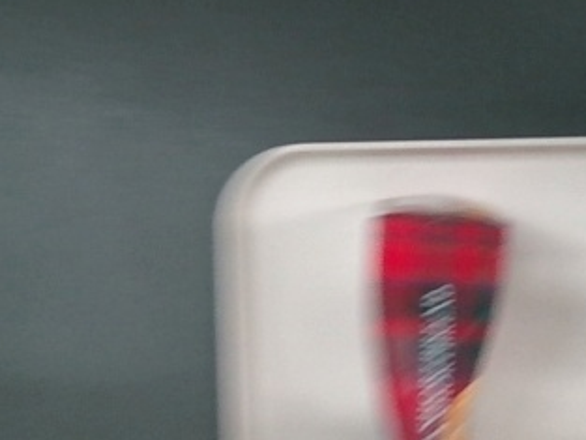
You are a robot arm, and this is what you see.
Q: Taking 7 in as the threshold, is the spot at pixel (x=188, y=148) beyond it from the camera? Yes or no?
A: Yes.
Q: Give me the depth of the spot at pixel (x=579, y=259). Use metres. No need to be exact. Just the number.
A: 0.32
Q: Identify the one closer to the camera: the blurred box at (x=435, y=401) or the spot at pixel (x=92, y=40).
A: blurred box at (x=435, y=401)
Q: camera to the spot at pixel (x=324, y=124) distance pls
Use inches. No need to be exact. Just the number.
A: 13
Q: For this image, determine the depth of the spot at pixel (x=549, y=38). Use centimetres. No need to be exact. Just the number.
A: 32
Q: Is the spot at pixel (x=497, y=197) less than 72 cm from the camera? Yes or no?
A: Yes.
